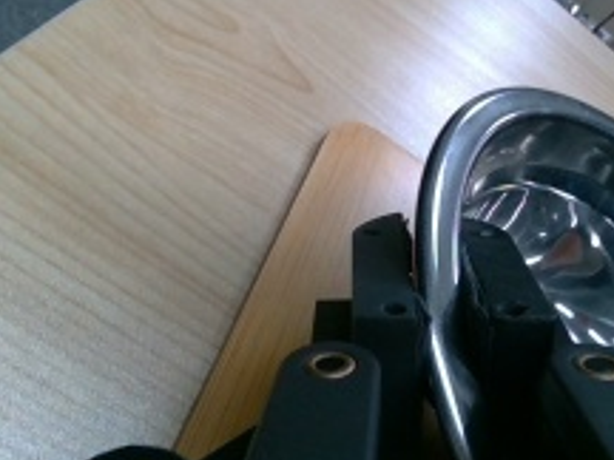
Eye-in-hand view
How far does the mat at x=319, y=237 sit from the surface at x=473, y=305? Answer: 6.2 cm
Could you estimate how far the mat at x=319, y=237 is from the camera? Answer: 14.1 cm
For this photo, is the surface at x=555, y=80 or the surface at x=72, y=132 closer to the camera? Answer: the surface at x=72, y=132
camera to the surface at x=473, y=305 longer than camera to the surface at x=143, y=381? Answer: no
